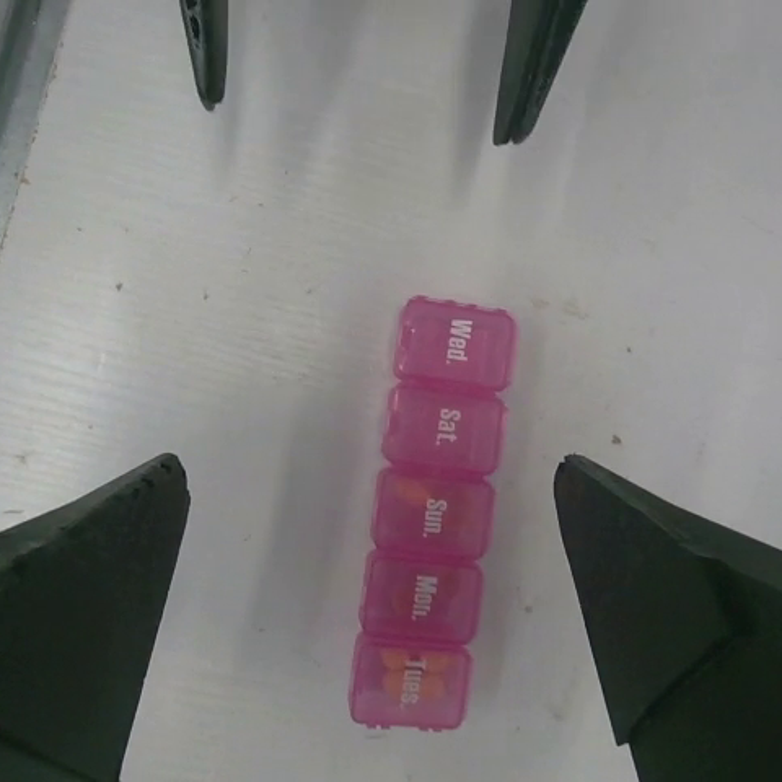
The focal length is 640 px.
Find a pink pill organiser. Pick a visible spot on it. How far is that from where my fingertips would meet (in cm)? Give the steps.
Where the fingertips would meet: pixel (372, 470), depth: about 14.9 cm
Pink pill organiser: pixel (453, 351), depth: about 21.3 cm
Forward = object depth - fingertip depth = 21.3 - 14.9 = 6.4 cm
Right of the fingertips: about 2.6 cm
Down from the fingertips: about -3.3 cm
Total distance = sqrt(forward^2 + right^2 + down^2) = sqrt(6.4^2 + 2.6^2 + (-3.3)^2) = 7.7 cm
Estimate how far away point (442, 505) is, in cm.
21.0
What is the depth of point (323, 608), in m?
0.225
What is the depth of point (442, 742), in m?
0.230
